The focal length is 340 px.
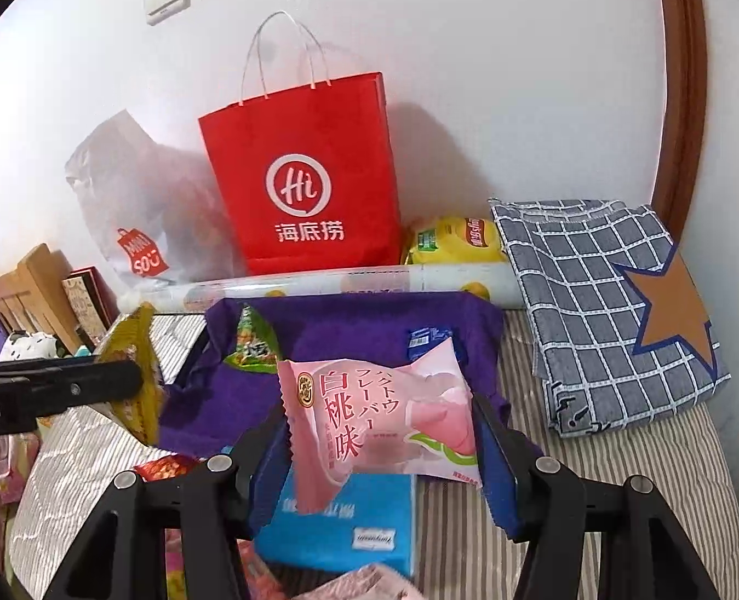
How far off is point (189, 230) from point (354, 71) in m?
0.321

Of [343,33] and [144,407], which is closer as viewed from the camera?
[144,407]

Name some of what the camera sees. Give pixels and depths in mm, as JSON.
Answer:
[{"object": "pink peach snack packet", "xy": [377, 422], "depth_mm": 86}, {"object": "blue box", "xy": [344, 526], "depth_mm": 180}]

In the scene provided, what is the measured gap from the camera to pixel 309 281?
0.412 meters

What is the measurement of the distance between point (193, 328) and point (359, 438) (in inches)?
17.57

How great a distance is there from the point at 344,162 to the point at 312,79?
17.2 centimetres

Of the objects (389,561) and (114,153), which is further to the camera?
(114,153)

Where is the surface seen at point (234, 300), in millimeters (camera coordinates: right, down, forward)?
(-179, 0, 424)

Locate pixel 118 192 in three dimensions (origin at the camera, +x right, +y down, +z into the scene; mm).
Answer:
(-345, -149, 351)

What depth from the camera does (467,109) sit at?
0.405m

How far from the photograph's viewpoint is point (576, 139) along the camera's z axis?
39.6 centimetres

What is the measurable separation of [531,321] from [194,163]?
56.0 cm

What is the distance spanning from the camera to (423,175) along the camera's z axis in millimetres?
477

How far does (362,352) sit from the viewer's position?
36.8 centimetres

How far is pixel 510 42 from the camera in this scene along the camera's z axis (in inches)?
12.93

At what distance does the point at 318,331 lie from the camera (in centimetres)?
40.3

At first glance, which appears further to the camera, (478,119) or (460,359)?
(478,119)

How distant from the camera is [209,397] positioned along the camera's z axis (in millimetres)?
343
